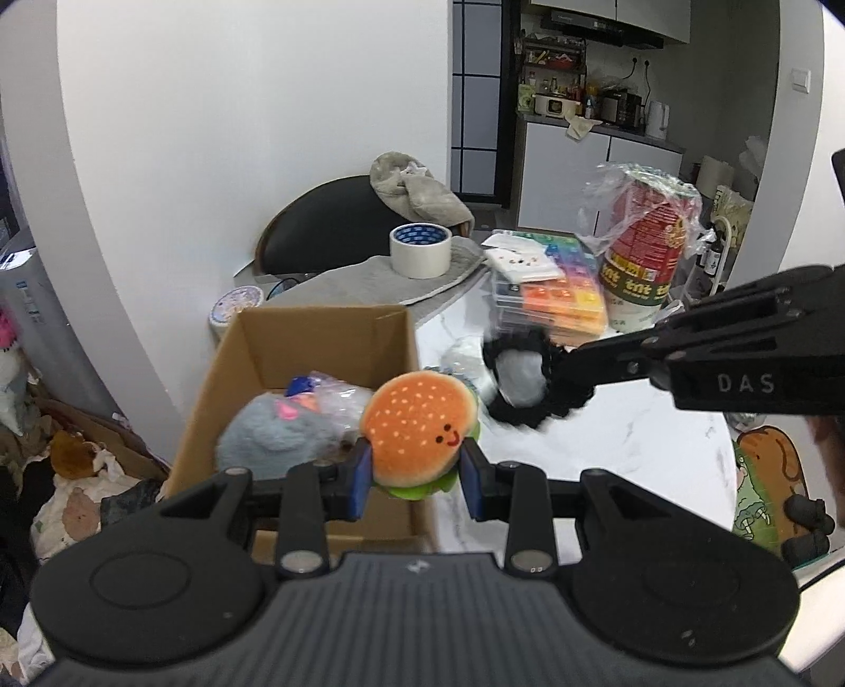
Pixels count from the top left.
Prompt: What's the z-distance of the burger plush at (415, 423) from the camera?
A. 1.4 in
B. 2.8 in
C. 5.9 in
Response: C

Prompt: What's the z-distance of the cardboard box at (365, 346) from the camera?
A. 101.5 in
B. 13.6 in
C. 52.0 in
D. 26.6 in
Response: B

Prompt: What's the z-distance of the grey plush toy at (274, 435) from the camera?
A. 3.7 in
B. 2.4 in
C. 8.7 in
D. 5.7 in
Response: C

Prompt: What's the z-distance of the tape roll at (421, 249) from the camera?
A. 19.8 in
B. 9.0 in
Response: A

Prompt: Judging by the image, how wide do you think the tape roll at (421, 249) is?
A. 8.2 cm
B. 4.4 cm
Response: A

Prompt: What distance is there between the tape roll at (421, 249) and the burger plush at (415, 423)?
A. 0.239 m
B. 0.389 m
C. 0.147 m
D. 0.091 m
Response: B

